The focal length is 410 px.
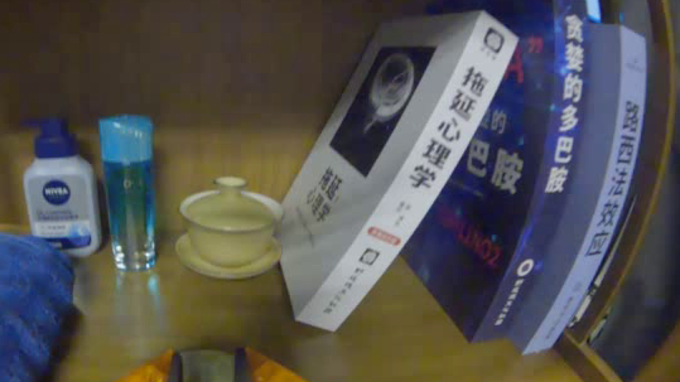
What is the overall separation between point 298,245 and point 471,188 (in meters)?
0.14

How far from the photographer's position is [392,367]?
0.793 ft

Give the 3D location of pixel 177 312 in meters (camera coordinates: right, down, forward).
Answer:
(-0.110, 0.099, 0.261)

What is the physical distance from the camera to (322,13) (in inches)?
13.95

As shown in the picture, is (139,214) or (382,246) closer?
(382,246)

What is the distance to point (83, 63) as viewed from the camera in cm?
30.5

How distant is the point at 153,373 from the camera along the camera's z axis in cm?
11.3

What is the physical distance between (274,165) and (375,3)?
211 mm

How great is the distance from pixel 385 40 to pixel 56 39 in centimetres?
29.7

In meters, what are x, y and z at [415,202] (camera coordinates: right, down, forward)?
(0.046, 0.007, 0.244)

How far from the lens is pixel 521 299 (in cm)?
26.1

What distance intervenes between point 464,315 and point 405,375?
75mm

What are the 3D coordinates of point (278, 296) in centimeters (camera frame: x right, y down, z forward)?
(-4.4, 9.2, 30.3)

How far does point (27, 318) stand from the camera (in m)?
0.16

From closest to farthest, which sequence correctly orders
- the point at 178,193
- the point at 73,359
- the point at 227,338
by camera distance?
the point at 73,359 → the point at 227,338 → the point at 178,193

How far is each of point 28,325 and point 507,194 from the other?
29.1cm

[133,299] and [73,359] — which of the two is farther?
[133,299]

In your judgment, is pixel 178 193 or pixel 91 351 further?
pixel 178 193

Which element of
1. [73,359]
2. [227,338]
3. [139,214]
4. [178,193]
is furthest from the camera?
[178,193]

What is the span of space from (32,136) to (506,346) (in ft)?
1.52

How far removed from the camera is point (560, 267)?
0.781ft

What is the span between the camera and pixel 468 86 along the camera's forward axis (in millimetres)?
228

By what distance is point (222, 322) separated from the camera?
0.855 feet
